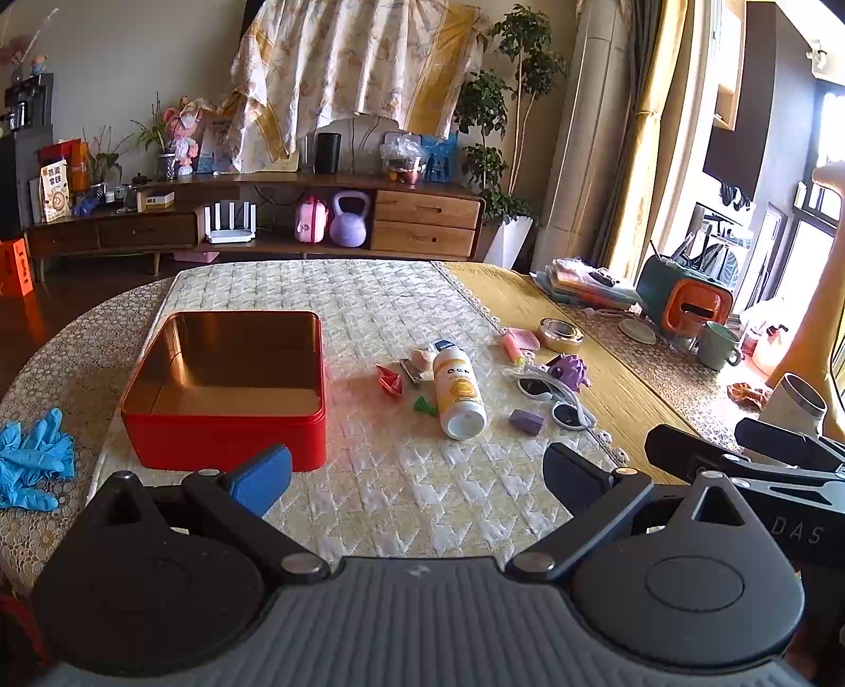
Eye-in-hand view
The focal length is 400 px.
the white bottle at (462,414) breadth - 1.7 inches
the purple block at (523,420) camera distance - 16.1 inches
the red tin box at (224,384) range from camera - 15.7 inches
